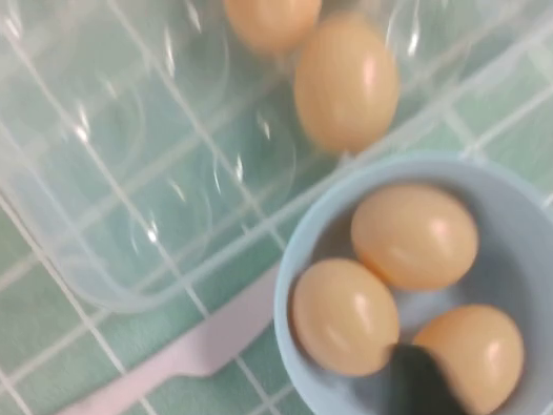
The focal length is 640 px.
For a two-finger grasp, how wide is the egg at pixel x=413, y=231? [centimeters] No need to be exact.
=> 5 centimeters.
camera to the egg at pixel x=413, y=231 distance pls
[centimeters] No need to be exact.
=> 25 centimeters.
